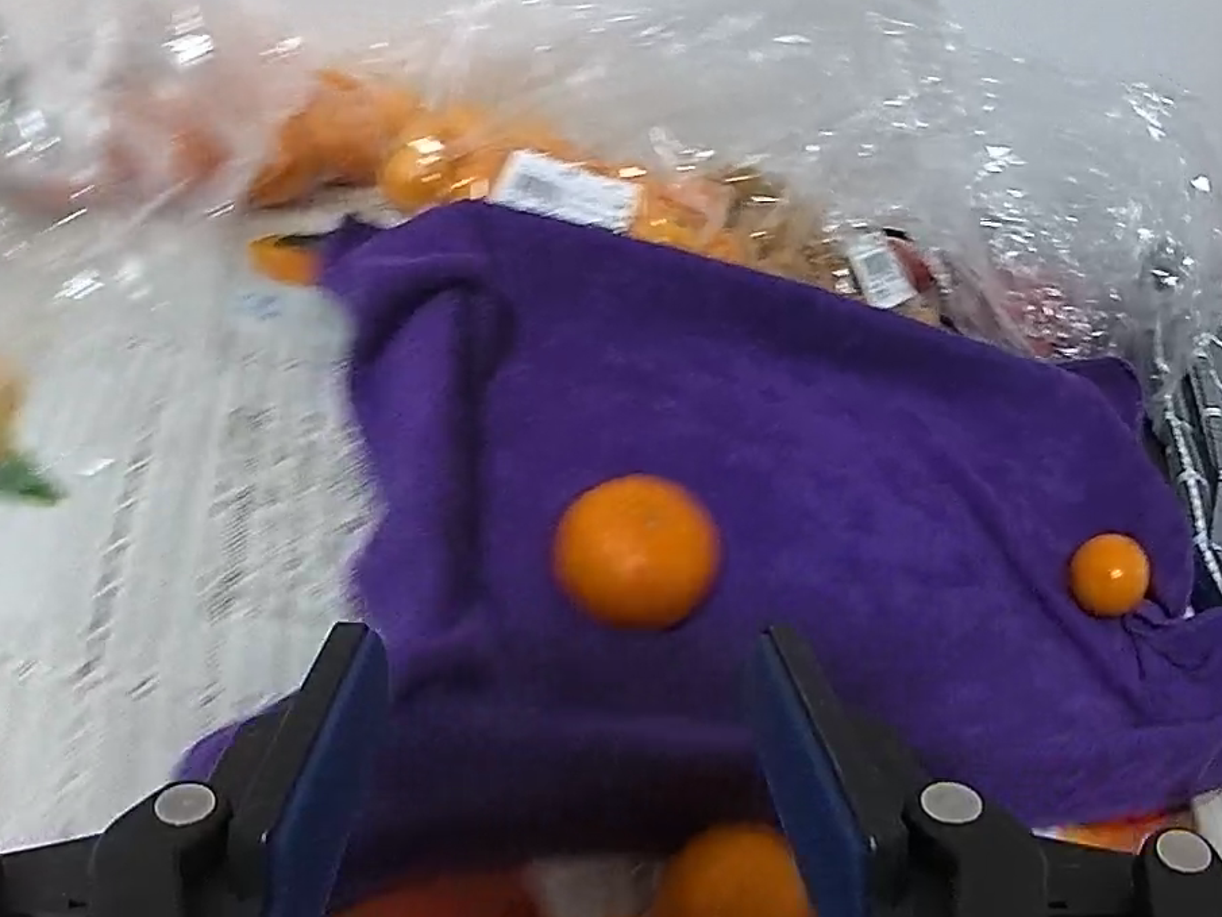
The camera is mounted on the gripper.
The horizontal direction the purple towel at column 899, row 484 must move in the image to reach the large orange at column 636, row 551 is left.
Pushing the purple towel at column 899, row 484 to the large orange at column 636, row 551 moves it, in depth from the camera, closer
